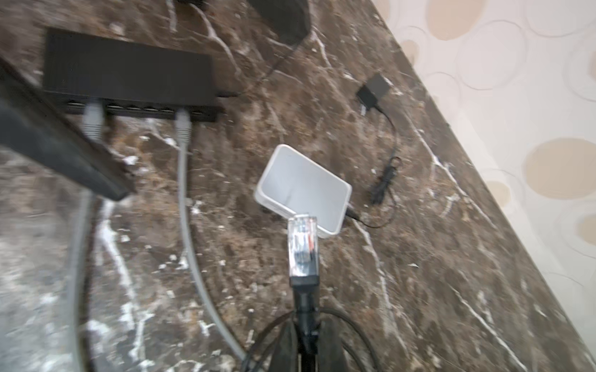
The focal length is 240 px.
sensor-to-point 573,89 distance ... 14.1 inches
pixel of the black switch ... 128,76
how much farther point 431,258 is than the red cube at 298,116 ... Can't see any red cube
